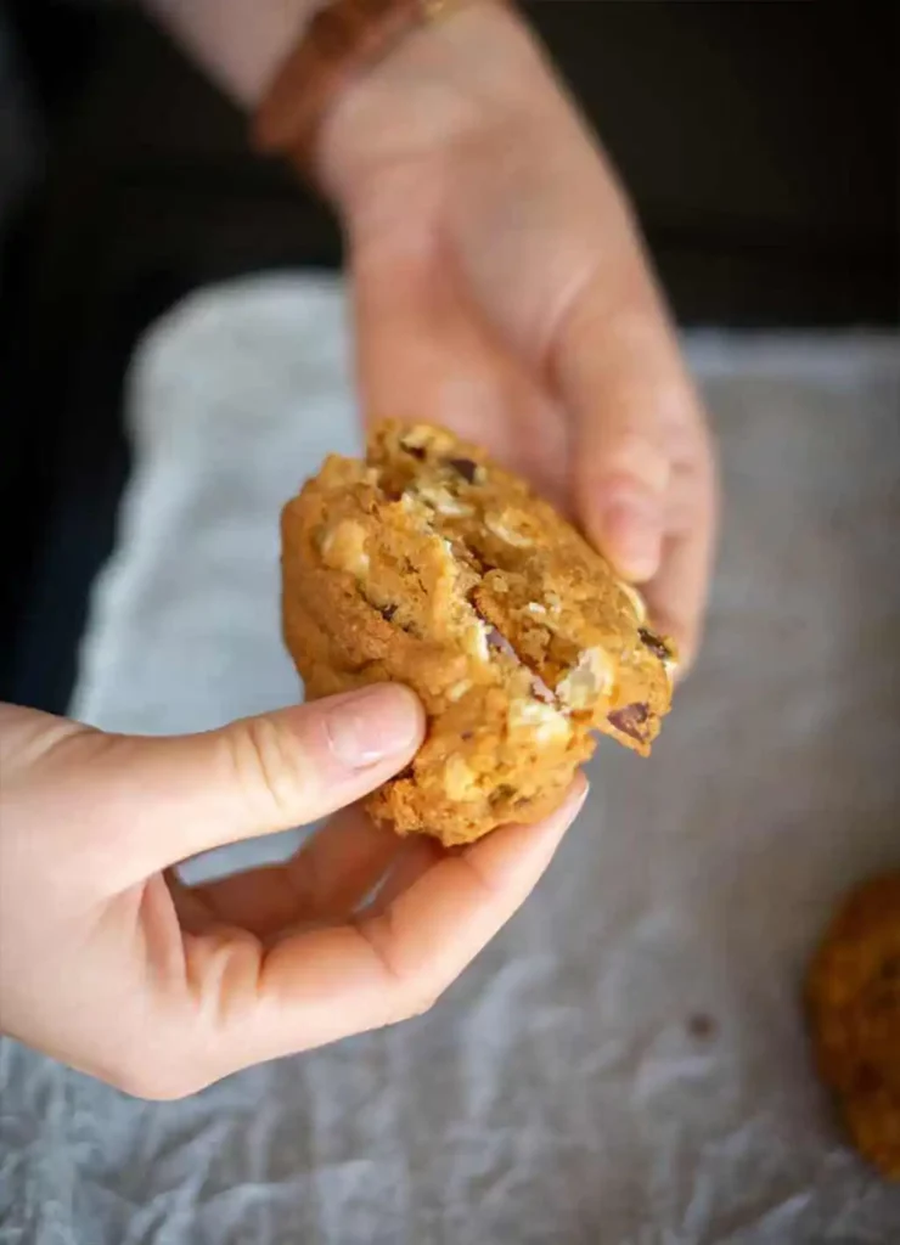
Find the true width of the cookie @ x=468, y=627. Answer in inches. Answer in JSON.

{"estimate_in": 2.6}

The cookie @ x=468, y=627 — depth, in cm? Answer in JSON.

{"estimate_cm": 31.4}

